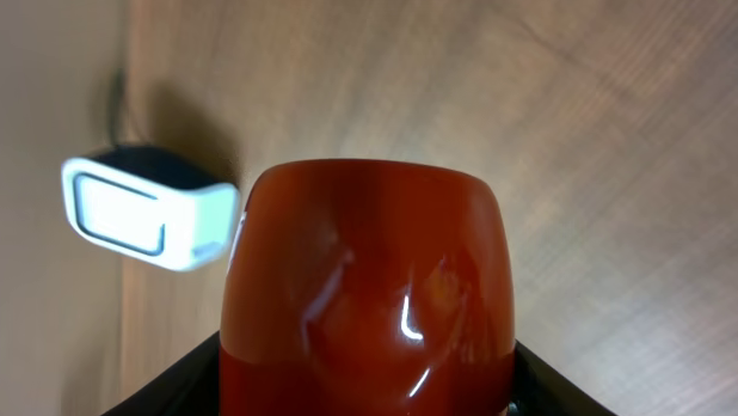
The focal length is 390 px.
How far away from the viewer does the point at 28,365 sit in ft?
1.568

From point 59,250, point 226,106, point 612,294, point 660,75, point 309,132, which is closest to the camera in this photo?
point 660,75

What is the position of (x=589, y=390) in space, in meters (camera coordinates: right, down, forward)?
(0.168, 0.139, 0.295)

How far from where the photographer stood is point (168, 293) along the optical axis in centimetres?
49.0

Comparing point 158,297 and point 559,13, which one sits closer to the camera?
point 559,13

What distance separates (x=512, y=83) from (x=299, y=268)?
0.213 metres

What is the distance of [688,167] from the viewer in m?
0.215

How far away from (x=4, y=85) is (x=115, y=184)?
0.109 metres

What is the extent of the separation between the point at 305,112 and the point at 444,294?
0.260m

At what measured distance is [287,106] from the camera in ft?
1.012

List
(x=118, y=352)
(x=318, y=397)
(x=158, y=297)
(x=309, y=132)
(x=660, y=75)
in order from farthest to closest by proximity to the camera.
1. (x=118, y=352)
2. (x=158, y=297)
3. (x=309, y=132)
4. (x=660, y=75)
5. (x=318, y=397)

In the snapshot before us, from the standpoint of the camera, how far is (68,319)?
496 millimetres

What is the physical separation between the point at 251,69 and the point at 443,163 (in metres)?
0.171

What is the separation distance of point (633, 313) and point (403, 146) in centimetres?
19.2

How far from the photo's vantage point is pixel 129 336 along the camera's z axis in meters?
0.587

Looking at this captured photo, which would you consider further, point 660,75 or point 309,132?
point 309,132

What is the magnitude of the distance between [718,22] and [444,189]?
0.210m

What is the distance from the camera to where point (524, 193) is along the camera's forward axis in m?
0.257

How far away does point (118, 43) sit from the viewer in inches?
14.08

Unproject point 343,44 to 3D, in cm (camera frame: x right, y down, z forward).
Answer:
(-1.8, -11.4, 27.0)

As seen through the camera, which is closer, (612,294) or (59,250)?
(612,294)

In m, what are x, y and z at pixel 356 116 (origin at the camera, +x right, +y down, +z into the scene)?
(-0.009, -0.068, 0.287)

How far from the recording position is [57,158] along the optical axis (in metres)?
0.366
